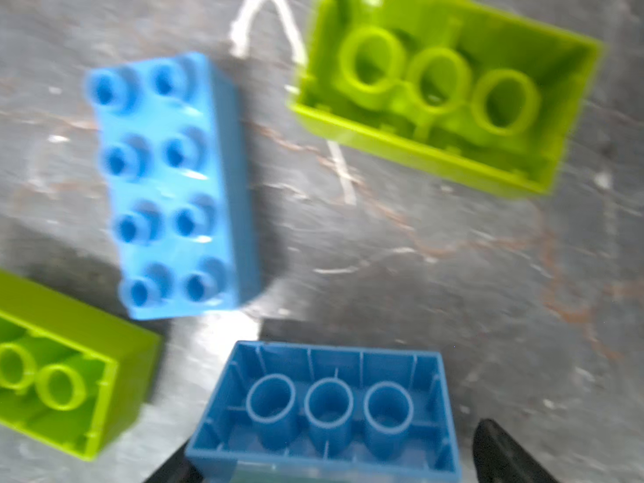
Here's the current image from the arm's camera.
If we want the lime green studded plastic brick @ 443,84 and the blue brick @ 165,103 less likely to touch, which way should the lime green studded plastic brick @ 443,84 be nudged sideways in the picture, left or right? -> right
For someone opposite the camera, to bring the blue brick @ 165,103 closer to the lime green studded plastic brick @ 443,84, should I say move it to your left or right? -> left
